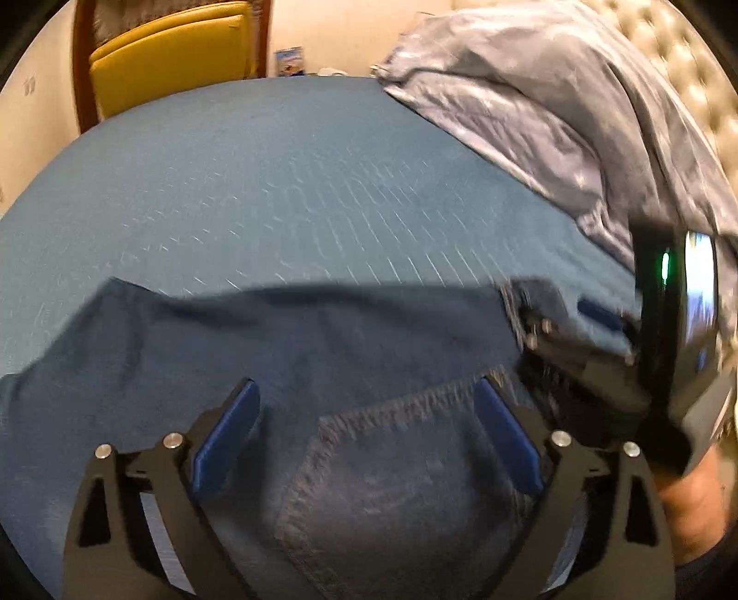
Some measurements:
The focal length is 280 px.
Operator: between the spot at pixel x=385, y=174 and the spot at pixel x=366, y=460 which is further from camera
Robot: The spot at pixel x=385, y=174.
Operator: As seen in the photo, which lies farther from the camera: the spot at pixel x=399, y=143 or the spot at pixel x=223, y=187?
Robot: The spot at pixel x=399, y=143.
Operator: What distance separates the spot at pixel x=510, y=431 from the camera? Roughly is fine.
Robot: Approximately 3 inches.
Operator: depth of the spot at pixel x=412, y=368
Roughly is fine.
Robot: Approximately 6 inches.
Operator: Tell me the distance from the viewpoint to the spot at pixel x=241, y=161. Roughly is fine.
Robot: Approximately 15 inches.
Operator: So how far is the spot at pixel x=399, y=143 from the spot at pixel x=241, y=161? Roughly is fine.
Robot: Approximately 12 inches.
